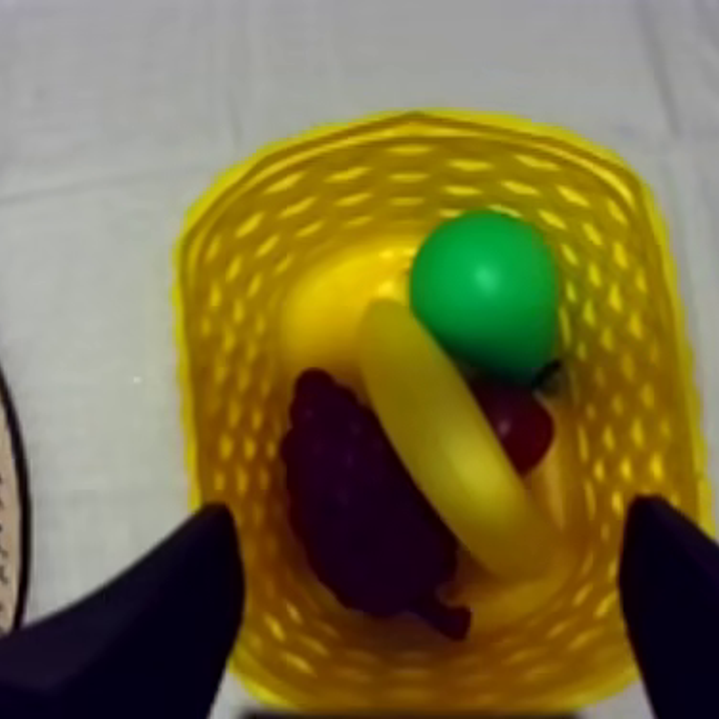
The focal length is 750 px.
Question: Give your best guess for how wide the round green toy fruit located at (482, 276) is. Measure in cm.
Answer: 7 cm

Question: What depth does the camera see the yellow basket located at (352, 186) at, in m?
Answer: 0.30 m

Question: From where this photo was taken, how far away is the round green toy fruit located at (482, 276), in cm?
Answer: 31 cm

